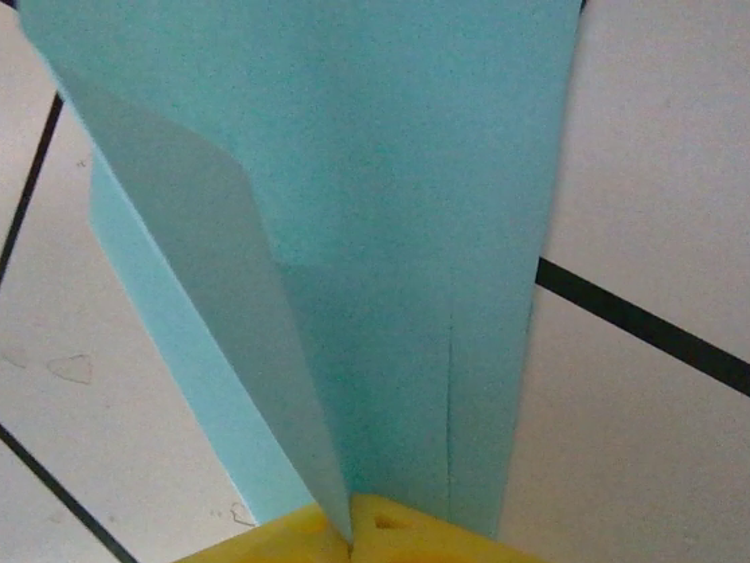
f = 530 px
[INFO] gripper line-up move for the paper @ x=363, y=202: Right: 3 millimeters, then up: 50 millimeters
[INFO] fingertip approach offset of the paper @ x=363, y=202: 26 millimeters
